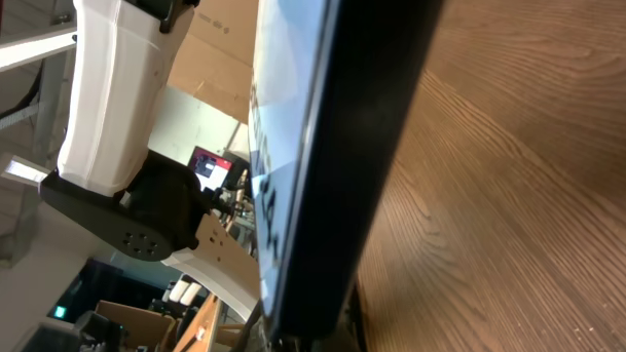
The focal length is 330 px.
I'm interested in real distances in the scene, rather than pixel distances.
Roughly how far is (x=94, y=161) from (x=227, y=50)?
2.046 feet

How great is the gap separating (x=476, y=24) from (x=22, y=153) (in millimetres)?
4235

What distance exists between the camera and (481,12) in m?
0.65

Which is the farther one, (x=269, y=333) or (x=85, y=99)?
(x=85, y=99)

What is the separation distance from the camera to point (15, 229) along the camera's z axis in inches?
139.61

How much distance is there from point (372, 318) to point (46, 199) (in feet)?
1.53

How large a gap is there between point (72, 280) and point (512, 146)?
487.5cm

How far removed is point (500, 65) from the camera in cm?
53.3

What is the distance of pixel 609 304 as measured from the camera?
0.905 ft

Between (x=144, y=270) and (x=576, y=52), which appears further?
(x=144, y=270)

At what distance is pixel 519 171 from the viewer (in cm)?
41.0

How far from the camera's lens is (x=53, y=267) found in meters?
3.89

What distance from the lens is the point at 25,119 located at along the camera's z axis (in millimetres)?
3165

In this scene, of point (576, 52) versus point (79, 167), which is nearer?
point (79, 167)

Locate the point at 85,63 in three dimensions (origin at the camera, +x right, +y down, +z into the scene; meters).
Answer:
(-0.160, -0.080, 0.229)

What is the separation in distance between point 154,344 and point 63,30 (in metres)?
3.03

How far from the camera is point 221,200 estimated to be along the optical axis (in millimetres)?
2671

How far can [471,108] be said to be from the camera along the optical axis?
55.3cm

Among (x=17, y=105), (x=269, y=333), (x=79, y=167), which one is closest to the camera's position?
(x=269, y=333)

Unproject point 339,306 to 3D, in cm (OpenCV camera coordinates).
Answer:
(0.5, 2.4, 6.1)

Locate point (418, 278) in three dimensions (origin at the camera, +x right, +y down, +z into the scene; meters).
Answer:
(0.153, 0.149, 0.485)

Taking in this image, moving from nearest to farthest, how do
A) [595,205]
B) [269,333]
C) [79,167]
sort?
[269,333] → [79,167] → [595,205]

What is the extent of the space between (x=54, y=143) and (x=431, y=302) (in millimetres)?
4327
